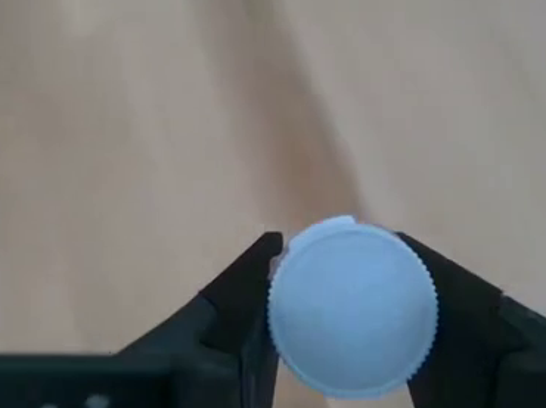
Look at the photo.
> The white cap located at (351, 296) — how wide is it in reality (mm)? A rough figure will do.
27
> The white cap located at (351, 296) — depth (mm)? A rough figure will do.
76
